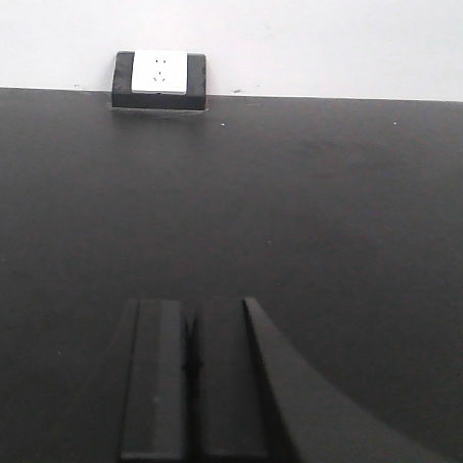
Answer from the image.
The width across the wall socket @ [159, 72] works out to 85 mm.
